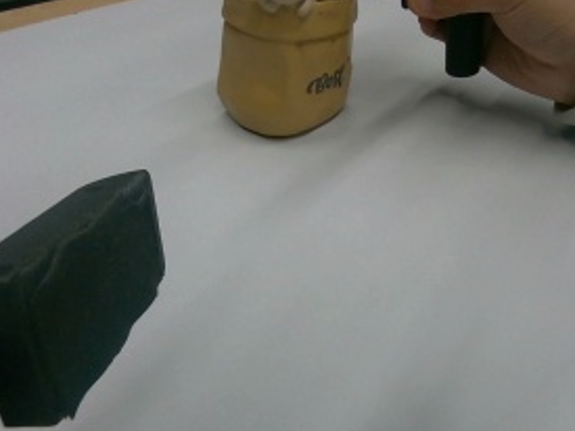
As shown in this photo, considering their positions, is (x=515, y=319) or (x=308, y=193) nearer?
(x=515, y=319)

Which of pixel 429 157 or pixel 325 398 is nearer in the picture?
pixel 325 398

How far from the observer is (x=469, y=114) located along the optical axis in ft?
1.002

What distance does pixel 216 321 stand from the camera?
18.6cm

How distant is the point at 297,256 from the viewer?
211mm

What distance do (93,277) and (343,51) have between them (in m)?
0.225

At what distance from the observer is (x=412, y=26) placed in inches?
16.80

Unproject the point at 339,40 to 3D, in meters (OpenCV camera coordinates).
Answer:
(0.030, -0.099, 0.252)

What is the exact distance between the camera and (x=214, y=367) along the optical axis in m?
0.172

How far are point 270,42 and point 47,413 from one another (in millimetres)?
211

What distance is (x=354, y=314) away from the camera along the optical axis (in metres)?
0.187

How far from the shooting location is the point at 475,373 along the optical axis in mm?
165

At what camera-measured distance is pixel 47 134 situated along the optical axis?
0.283 metres

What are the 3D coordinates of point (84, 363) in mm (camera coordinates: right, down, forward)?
(-29, 21, 70)

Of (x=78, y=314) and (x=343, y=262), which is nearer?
(x=78, y=314)

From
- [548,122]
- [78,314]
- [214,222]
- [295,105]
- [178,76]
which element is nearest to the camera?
[78,314]

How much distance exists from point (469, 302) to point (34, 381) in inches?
6.64

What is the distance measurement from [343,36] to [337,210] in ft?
0.333

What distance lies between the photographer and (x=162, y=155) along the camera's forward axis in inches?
10.55

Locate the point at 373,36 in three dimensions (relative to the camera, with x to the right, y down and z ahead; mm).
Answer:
(79, -165, 407)

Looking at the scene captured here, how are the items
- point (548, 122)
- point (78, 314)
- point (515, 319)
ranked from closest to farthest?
point (78, 314) < point (515, 319) < point (548, 122)

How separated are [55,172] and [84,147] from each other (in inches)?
0.94

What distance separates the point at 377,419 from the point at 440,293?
2.51 inches
